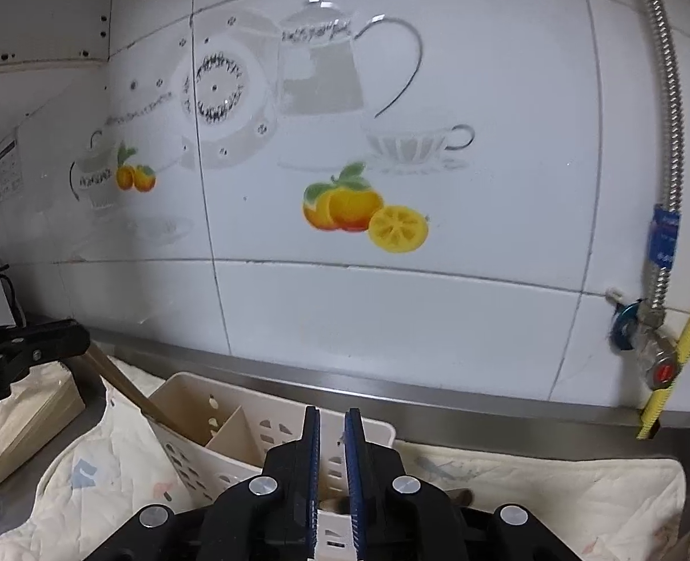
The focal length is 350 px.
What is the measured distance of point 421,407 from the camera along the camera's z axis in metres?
0.291

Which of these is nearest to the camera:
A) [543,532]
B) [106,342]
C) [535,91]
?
[543,532]

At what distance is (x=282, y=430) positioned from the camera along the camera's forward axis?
0.263m

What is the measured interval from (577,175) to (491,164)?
0.068m

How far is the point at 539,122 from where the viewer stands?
208mm

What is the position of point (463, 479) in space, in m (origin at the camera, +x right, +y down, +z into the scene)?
(0.117, 0.187, 0.286)

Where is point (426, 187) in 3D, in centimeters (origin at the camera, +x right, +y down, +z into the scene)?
(6.0, -7.0, 25.1)

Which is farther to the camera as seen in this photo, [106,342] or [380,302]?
[106,342]

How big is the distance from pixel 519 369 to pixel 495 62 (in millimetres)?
251

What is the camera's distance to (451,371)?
299 mm

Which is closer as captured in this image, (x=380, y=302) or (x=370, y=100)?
(x=370, y=100)

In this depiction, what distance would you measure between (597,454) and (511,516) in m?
0.309

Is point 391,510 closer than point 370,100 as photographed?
Yes

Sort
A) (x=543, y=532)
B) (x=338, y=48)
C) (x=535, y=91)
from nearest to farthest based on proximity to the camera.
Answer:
(x=543, y=532) → (x=535, y=91) → (x=338, y=48)

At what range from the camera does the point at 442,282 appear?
274 mm

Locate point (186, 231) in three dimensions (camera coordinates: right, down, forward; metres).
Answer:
(-0.157, -0.052, 0.326)

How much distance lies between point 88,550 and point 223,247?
13.98 inches

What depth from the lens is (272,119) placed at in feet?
0.862

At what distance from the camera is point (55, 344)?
5.66 inches

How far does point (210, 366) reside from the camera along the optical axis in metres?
0.347

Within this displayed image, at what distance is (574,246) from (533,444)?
181mm

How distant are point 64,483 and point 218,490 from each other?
0.255 m

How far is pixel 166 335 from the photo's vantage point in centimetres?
39.1
